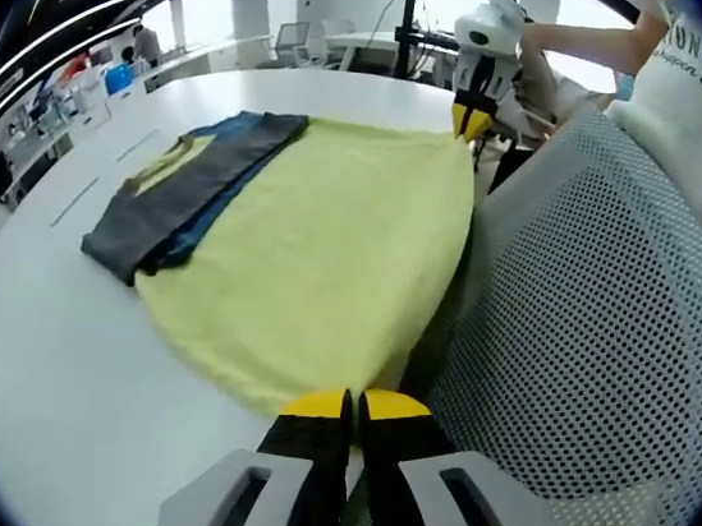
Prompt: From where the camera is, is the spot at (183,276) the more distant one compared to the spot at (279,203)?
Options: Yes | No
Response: No

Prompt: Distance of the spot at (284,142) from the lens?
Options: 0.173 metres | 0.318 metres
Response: 0.318 metres

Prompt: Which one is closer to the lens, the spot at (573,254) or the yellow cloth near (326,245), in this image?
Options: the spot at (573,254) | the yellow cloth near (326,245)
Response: the spot at (573,254)

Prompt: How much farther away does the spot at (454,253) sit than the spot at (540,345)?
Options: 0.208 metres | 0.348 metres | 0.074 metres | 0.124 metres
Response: 0.074 metres

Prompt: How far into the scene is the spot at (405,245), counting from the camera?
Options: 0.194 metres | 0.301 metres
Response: 0.194 metres

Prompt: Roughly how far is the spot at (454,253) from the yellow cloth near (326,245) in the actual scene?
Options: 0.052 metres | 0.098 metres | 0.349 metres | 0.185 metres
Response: 0.098 metres

